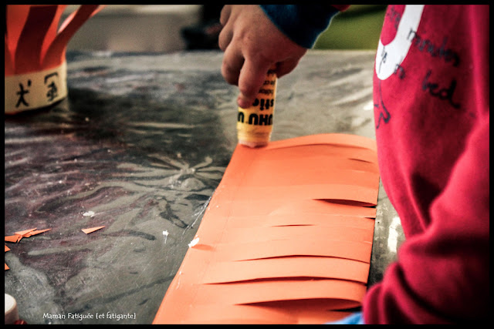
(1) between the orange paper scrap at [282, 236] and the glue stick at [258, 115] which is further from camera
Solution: the glue stick
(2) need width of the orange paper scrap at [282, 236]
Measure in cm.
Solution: about 12.0 centimeters
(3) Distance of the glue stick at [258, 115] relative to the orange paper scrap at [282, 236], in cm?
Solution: about 14.3 centimeters
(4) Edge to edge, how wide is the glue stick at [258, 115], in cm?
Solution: about 3.0 centimeters
